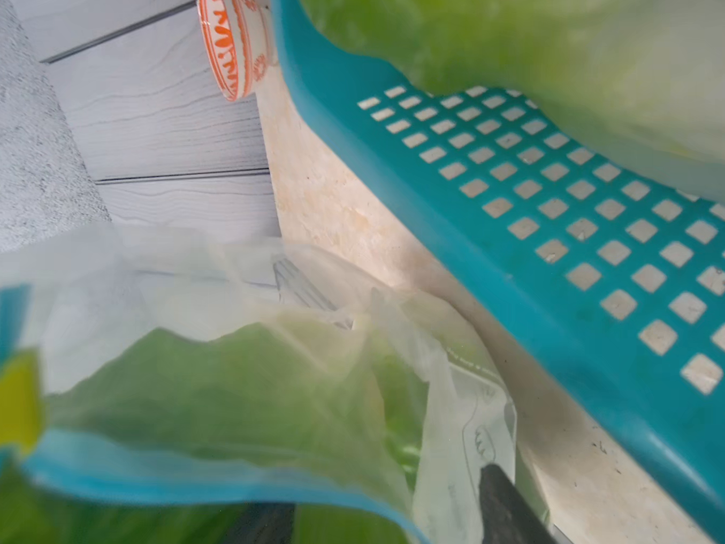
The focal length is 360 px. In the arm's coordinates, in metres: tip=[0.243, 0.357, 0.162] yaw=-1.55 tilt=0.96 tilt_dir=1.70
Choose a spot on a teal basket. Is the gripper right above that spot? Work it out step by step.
Teal basket: at (680, 280)
Going straight down, the gripper lands at: (646, 284)
Gap right in the image ≈ 0.024 m
Gap up in the image ≈ 0.040 m
Image right, in the arm's axes = (cos(yaw), sin(yaw)) = (cos(-1.55), sin(-1.55)) = (0.021, -1.000)
Image up, in the arm's axes = (-sin(yaw), cos(yaw)) = (1.000, 0.021)
Move = gap right · image right + gap up · image up = 0.024 · (0.021, -1.000) + 0.040 · (1.000, 0.021) = (0.041, -0.023) m
New position = tip + move = (0.243, 0.357) + (0.041, -0.023) = (0.284, 0.334) m
Distance to move = √(0.041² + (-0.023)²) = 0.047 m
Lined up (within 0.02 m)? 0.047 ≥ 0.02, so no
